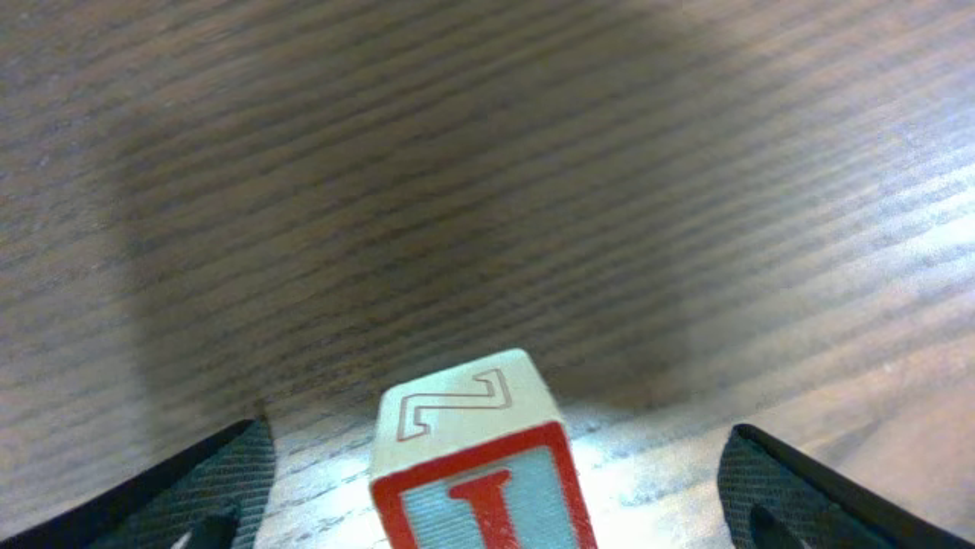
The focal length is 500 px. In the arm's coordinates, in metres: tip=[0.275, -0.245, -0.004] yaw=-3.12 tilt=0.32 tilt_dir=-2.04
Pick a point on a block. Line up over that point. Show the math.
Block: pixel (476, 482)
Spot straight below the gripper: (486, 449)
Error right in the image ≈ -0.005 m
Error up in the image ≈ 0.009 m (measured in the arm's xy plane; from this camera angle, the point appears below the landing spot)
Image right, in the arm's axes = (cos(yaw), sin(yaw)) = (cos(-3.12), sin(-3.12)) = (-1.000, -0.022)
Image up, in the arm's axes = (-sin(yaw), cos(yaw)) = (0.022, -1.000)
Move = error right * image right + error up * image up = -0.005 * (-1.000, -0.022) + 0.009 * (0.022, -1.000) = (0.005, -0.009) m
Target = tip + move = (0.275, -0.245) + (0.005, -0.009) = (0.280, -0.254) m
Length of the move = sqrt(0.005^2 + (-0.009)^2) = 0.010 m
Lined up before moving (within 0.02 m)? 0.010 < 0.02, so yes
